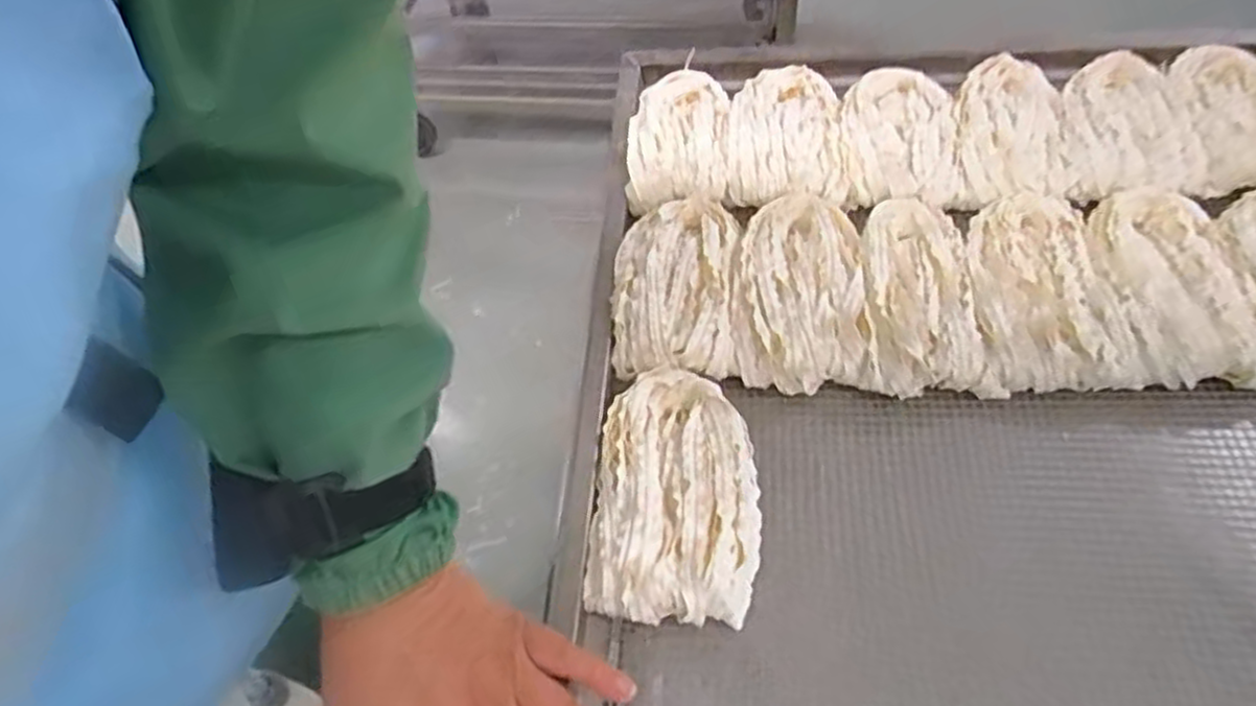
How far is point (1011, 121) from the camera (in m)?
0.590
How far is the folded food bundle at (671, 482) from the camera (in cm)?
46.6
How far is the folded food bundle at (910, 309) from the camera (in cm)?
53.7
